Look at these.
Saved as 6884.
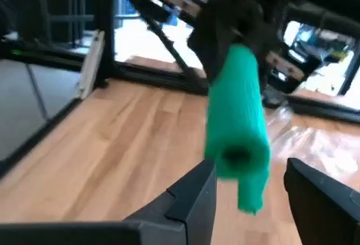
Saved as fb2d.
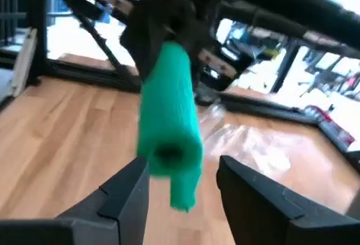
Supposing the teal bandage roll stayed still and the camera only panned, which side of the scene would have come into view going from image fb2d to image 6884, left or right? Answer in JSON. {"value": "left"}
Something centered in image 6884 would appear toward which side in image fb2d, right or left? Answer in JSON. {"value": "left"}
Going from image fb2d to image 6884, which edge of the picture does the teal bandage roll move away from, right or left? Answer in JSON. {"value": "left"}
